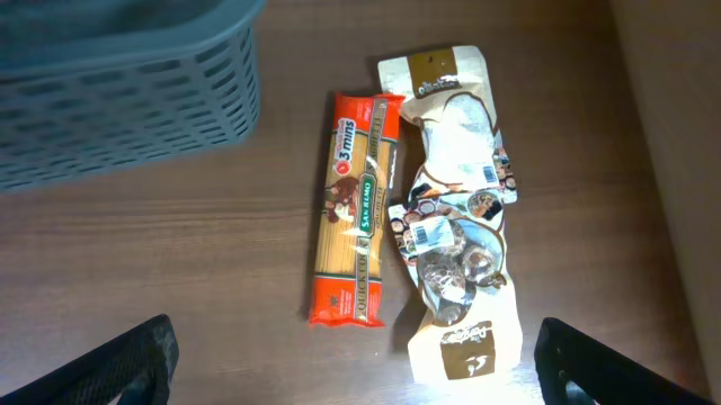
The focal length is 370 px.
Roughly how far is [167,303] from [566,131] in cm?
59.8

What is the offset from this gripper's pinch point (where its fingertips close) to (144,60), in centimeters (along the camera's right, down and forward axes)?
(-12.4, -11.8, 11.7)

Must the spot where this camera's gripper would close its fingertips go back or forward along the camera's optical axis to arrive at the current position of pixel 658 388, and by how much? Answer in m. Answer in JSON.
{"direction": "back", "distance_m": 0.034}

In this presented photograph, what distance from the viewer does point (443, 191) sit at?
0.481 m

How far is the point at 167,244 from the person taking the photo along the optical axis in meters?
0.449

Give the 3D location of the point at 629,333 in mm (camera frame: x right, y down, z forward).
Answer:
(373, 181, 496)

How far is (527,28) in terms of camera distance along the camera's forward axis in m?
0.574

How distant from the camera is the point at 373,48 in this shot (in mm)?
535

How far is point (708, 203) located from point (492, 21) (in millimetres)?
388

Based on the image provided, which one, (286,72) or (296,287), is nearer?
(296,287)

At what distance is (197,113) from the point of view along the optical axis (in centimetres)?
33.2

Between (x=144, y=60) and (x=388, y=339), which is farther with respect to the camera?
(x=388, y=339)

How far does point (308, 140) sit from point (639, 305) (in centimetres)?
51.4

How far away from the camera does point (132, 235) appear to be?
446 mm

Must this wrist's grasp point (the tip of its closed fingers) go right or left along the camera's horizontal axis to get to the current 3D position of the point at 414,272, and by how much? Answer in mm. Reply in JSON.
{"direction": "right", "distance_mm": 70}

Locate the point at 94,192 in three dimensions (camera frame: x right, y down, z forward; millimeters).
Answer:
(-327, -11, 450)

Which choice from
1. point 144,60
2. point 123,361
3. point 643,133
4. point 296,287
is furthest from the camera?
point 643,133

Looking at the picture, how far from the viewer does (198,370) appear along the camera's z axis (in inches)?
16.81

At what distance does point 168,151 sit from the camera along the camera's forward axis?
0.411 metres

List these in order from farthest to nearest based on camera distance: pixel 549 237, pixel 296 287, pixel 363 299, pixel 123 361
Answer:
1. pixel 549 237
2. pixel 296 287
3. pixel 363 299
4. pixel 123 361

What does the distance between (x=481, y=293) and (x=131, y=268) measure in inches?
16.88

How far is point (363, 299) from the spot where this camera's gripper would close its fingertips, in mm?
339

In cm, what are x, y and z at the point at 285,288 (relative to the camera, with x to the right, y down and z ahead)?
(-8.9, 10.9, 45.5)

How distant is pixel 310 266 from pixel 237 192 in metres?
0.133

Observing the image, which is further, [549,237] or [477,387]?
[549,237]

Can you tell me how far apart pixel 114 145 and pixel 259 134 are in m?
0.178

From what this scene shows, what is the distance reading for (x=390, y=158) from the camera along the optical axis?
1.569 feet
